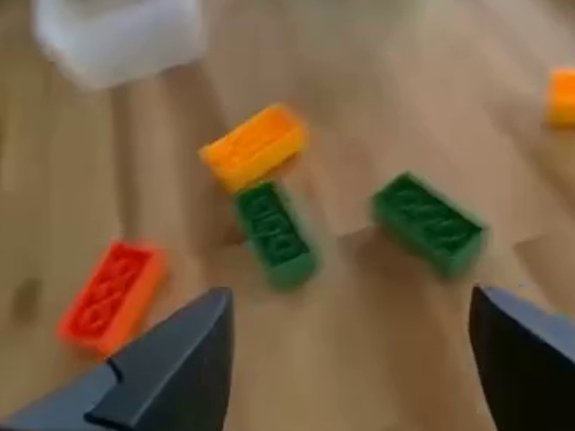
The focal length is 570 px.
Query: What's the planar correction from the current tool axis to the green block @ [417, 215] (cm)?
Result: right by 5.5, then down by 6.2
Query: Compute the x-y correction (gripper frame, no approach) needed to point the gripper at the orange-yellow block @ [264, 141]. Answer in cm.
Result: left by 3.7, then down by 3.5
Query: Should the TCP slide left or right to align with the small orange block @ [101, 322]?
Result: left
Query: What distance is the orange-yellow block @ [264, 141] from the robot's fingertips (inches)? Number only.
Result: 11.2
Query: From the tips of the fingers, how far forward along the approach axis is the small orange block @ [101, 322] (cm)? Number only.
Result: 17.7
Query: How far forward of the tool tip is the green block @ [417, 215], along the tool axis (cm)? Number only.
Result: 21.3
